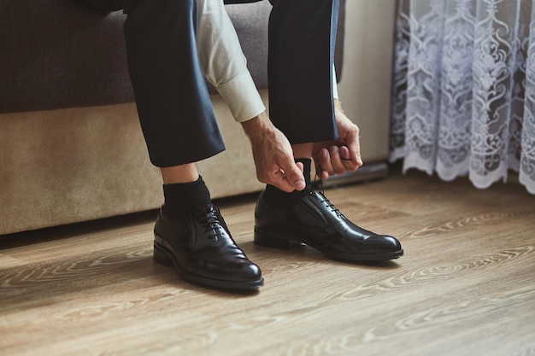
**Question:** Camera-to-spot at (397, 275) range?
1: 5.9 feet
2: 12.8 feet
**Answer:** 1

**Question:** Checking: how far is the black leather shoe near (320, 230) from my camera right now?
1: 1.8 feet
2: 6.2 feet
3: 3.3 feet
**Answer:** 2

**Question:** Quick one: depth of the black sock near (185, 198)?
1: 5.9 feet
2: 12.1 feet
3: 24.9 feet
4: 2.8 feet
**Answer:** 1

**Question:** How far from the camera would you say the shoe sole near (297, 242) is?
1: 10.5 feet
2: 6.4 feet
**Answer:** 2

